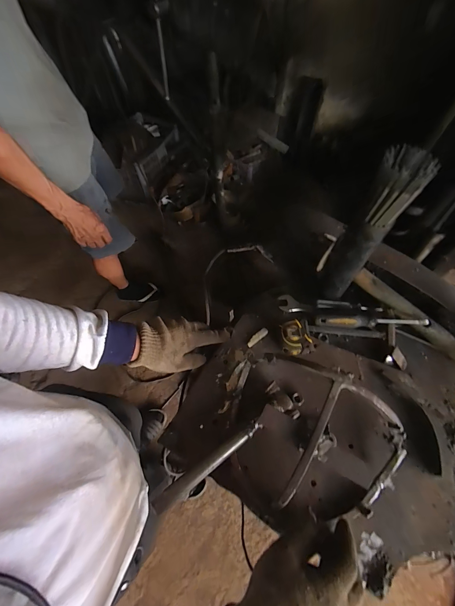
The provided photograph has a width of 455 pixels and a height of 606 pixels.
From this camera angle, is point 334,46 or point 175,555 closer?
point 175,555

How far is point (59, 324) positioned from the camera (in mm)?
354

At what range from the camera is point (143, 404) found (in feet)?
3.943

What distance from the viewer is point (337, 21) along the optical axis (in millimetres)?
1296

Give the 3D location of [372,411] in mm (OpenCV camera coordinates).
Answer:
(231, 173, 445)

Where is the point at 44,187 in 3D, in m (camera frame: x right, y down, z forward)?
(-0.389, -0.246, 0.593)

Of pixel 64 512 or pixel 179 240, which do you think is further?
pixel 179 240

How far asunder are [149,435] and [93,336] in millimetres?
892

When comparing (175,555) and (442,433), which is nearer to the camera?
(442,433)

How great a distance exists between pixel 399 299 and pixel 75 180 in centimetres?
81.4

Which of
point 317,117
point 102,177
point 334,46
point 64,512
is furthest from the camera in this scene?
point 317,117

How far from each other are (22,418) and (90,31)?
4.432ft

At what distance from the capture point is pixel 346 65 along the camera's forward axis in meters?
1.394

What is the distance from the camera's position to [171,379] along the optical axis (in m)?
1.256

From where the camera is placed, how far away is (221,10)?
0.756m

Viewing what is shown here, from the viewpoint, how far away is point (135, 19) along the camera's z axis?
0.802 m

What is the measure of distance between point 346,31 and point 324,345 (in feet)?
5.312

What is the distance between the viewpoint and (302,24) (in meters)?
1.323

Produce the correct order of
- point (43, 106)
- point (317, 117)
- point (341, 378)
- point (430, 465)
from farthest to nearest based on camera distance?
point (317, 117)
point (43, 106)
point (430, 465)
point (341, 378)

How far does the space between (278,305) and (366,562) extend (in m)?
0.389

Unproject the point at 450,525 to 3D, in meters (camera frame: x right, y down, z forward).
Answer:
(0.294, 0.294, 0.369)

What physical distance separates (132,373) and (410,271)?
1.141 m

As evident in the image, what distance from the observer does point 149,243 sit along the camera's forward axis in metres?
1.614
